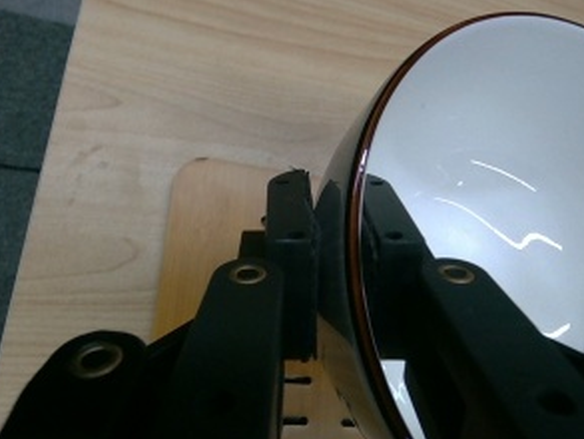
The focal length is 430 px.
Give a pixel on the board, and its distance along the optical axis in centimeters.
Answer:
(210, 224), 18.4 centimeters

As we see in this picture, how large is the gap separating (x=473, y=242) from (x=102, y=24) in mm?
189

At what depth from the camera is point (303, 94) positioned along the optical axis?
0.219 meters

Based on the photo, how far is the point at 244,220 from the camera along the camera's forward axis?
18.8 centimetres

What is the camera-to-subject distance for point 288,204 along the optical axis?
3.89 inches

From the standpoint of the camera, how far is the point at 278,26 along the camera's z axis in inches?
8.88

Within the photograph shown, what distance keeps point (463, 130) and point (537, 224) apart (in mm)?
51

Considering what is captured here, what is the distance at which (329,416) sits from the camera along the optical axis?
6.79 inches

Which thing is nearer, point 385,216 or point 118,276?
point 385,216

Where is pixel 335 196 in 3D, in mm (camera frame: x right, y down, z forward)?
(10, -5, 96)

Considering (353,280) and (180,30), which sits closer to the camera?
(353,280)

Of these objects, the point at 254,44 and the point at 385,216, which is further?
the point at 254,44

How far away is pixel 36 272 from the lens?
166mm

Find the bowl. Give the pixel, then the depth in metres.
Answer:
[535, 184], 0.170 metres

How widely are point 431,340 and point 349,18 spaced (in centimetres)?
21.5

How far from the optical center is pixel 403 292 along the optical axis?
0.277 ft

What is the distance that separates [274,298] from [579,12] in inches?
13.57

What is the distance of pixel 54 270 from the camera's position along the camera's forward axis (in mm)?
167

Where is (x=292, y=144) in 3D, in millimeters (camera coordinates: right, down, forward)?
(0, -36, 209)
